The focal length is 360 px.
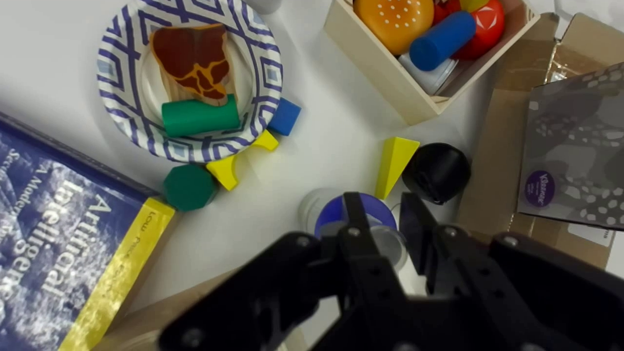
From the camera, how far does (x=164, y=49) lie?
0.305m

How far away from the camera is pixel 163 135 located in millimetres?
308

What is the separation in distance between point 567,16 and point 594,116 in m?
0.202

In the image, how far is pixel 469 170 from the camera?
33.3 cm

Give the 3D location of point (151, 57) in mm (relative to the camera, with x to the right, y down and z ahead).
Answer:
(-147, -107, 321)

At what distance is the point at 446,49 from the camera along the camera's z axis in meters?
0.294

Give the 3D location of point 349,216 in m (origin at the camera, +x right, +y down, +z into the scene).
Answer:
(0.014, 0.016, 0.144)

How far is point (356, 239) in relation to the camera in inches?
4.83

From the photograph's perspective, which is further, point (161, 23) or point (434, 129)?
point (434, 129)

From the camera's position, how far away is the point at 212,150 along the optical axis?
301 millimetres

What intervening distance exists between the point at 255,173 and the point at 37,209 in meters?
0.171

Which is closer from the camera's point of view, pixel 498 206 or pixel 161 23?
pixel 161 23

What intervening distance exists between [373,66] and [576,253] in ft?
0.854

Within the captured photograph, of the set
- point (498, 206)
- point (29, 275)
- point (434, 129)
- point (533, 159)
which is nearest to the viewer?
point (29, 275)

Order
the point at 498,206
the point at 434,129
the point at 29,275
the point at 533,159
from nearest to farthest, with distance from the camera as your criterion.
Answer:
the point at 29,275, the point at 533,159, the point at 498,206, the point at 434,129

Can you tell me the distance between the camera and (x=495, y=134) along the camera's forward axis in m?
0.345

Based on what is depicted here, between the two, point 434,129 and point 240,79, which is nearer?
point 240,79

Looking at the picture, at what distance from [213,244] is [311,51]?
0.211m

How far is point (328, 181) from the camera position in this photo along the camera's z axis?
356 millimetres

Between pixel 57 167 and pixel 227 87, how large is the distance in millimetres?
145

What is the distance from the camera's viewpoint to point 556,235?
331 millimetres

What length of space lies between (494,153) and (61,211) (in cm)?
37.5

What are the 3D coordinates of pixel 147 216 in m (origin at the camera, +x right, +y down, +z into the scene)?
(-0.131, 0.031, 0.281)
